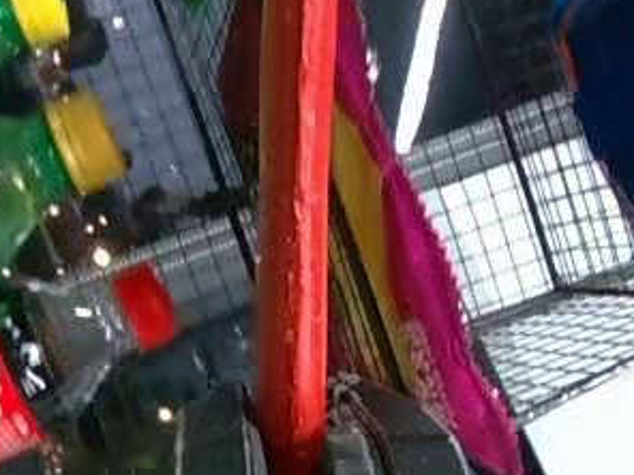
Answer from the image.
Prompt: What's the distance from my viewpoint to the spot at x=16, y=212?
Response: 265 millimetres.

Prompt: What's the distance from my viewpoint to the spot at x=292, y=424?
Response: 81 millimetres.

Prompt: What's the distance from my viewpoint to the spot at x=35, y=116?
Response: 266 millimetres.

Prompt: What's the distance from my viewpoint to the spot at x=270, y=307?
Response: 79 millimetres.

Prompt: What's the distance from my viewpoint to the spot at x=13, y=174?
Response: 260 millimetres.

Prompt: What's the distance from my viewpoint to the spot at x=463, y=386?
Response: 193 millimetres.

